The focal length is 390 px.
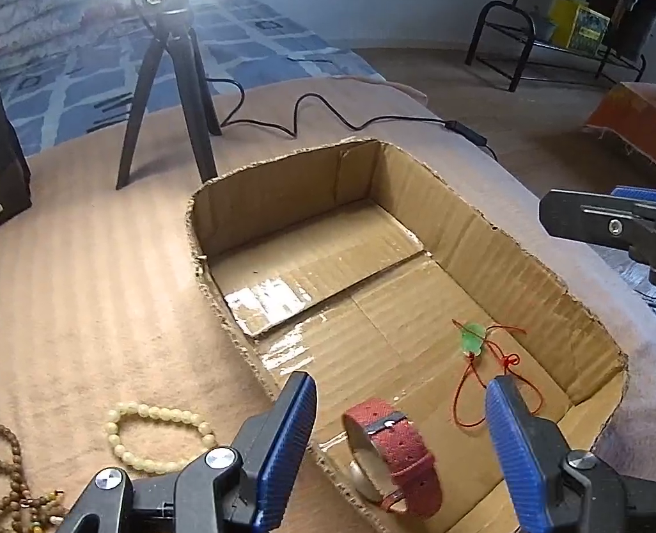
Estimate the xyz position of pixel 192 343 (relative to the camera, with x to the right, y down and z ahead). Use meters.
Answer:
(-0.091, 0.049, 0.247)

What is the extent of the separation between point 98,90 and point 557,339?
73.4 cm

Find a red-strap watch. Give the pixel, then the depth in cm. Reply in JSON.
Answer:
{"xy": [397, 455], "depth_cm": 14.5}

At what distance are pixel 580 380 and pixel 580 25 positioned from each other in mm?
2120

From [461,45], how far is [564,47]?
570 millimetres

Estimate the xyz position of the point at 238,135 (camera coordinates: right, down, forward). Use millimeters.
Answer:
(-105, -146, 422)

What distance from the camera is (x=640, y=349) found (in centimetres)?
25.9

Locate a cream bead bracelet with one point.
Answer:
(160,436)

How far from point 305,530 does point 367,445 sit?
6.0 centimetres

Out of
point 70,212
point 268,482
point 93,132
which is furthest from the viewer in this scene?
point 93,132

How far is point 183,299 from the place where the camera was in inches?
10.63

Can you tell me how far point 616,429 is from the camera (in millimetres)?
208

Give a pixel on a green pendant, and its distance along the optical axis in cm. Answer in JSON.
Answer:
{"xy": [470, 341], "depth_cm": 24.9}

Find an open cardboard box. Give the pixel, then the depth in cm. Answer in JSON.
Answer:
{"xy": [550, 276], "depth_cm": 22.1}

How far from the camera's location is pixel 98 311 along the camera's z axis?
256 millimetres

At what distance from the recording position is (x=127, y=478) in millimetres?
72

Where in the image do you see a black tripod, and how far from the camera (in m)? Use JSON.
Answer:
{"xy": [191, 100], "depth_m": 0.297}

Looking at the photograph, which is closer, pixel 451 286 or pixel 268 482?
pixel 268 482

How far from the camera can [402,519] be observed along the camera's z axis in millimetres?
173

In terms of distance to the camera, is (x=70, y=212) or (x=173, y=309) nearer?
(x=173, y=309)

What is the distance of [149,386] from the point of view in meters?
0.224

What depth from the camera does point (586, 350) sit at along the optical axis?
20.5 cm
